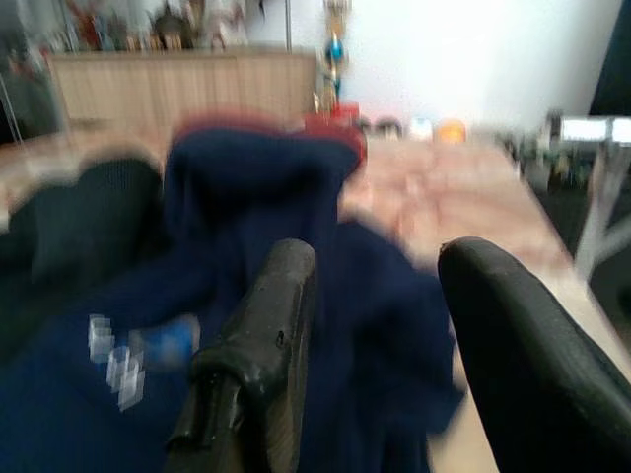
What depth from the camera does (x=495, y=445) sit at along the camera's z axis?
74mm

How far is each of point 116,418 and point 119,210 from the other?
108 mm

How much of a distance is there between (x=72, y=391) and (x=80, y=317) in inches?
1.15

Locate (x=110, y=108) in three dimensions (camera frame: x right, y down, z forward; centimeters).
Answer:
(-53.6, -32.3, 102.5)

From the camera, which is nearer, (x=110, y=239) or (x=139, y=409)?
(x=139, y=409)

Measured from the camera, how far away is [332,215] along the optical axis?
192 millimetres

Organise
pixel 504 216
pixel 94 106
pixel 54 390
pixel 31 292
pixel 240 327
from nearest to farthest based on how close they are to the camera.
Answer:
pixel 240 327 → pixel 54 390 → pixel 31 292 → pixel 504 216 → pixel 94 106

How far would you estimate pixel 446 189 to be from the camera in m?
0.464

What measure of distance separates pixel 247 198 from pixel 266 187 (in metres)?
0.012

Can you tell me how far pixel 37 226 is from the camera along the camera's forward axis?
8.06 inches

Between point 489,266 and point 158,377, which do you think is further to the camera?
point 158,377

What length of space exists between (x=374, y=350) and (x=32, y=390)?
5.20 inches

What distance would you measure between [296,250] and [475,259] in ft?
0.129

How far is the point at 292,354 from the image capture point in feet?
0.204

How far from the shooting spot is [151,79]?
3.168ft

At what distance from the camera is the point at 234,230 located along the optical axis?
0.675 ft

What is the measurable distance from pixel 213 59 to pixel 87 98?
387 millimetres

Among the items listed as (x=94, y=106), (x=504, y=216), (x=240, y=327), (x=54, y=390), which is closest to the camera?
(x=240, y=327)

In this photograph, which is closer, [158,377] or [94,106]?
[158,377]

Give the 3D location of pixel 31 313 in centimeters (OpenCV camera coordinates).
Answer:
(-12.3, 3.5, 17.0)

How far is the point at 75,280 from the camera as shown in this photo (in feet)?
0.601

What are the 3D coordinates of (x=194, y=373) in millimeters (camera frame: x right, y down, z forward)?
(-18, 21, 58)

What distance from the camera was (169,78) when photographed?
0.953 metres
